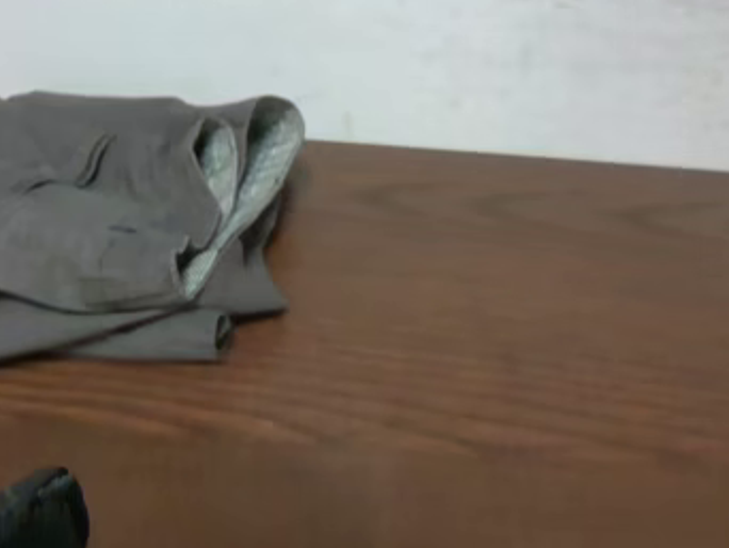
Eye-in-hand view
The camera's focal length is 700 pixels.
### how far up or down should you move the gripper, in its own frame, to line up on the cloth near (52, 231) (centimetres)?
7.1 cm down.

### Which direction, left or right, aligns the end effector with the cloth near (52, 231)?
Left.

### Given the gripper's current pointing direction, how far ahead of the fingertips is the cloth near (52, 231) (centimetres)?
25.0 cm.

